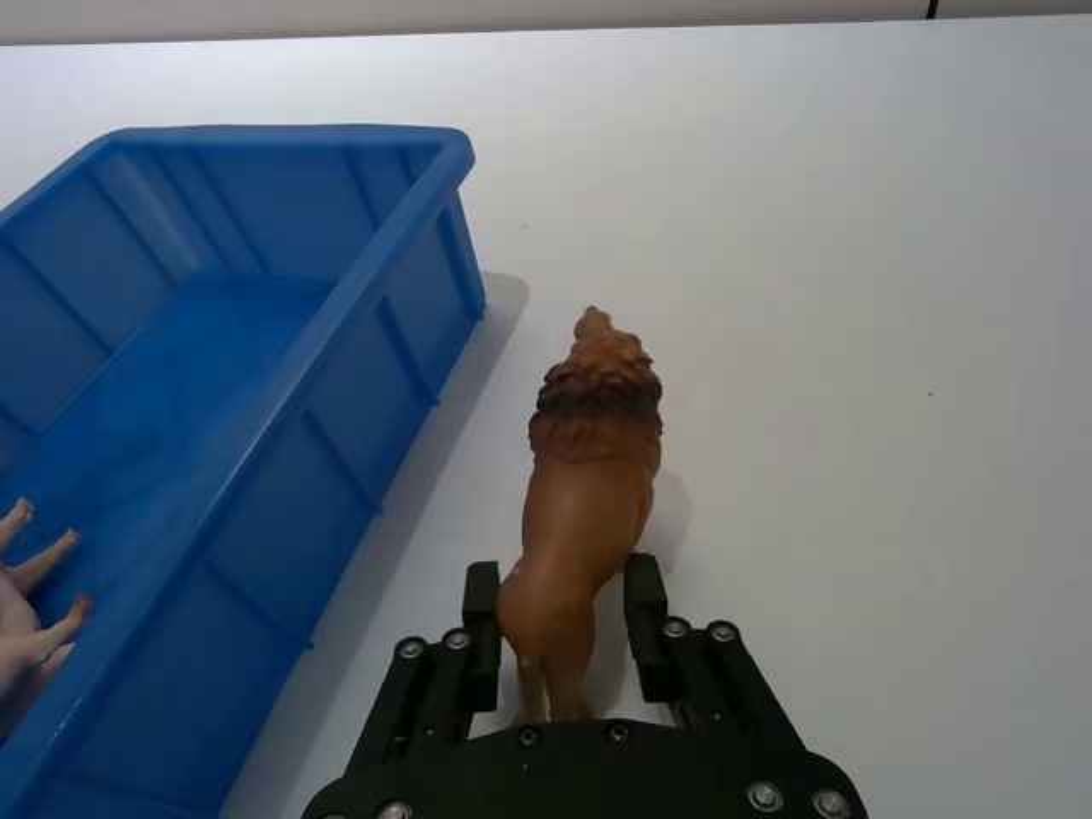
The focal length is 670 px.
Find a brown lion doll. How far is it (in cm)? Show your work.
Location: (589, 478)
Edge pixels: (524, 508), (643, 529)
Size in the image = sqrt((643 - 524)^2 + (529 - 508)^2) = 121 px
Physical size: about 3.0 cm
Depth = focal length * physical size / size in the image = 670 * 3.0 / 121 = 16.6 cm
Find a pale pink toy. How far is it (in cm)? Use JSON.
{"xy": [28, 579], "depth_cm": 21.8}
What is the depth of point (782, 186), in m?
0.30
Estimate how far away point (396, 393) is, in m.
0.23
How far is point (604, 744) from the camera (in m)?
0.11
